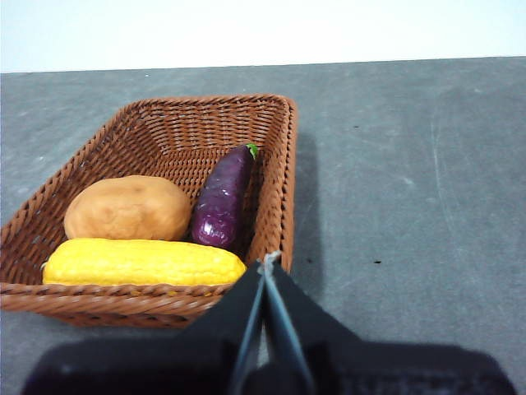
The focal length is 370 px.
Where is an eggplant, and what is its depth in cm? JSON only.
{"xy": [216, 217], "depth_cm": 26.1}
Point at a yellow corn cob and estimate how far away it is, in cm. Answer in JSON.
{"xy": [80, 261], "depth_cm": 23.1}
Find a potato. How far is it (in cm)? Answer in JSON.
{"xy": [132, 206], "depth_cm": 25.2}
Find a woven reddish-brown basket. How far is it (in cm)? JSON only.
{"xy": [173, 139], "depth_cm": 42.5}
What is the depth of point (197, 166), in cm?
39.4
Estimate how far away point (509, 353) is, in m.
0.221
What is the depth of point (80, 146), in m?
0.476
